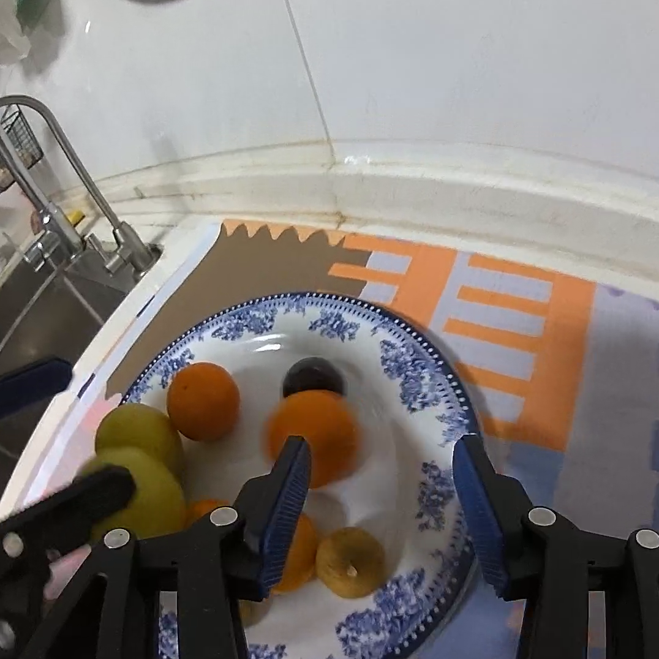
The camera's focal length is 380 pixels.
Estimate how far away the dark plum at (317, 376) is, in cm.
17.4
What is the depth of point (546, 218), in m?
0.205
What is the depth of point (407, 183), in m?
0.234
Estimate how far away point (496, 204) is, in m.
0.215
